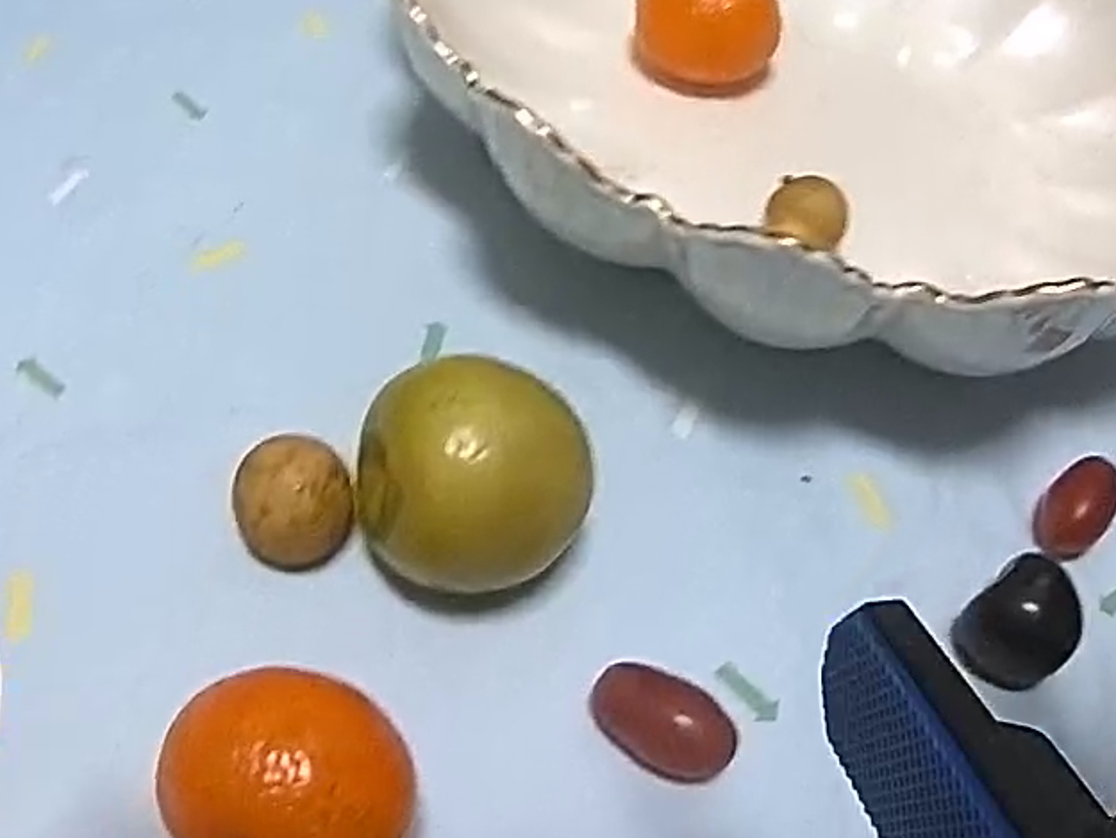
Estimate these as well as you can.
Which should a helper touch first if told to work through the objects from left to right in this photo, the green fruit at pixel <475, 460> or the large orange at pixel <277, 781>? the large orange
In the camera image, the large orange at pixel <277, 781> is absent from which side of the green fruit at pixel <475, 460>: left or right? right
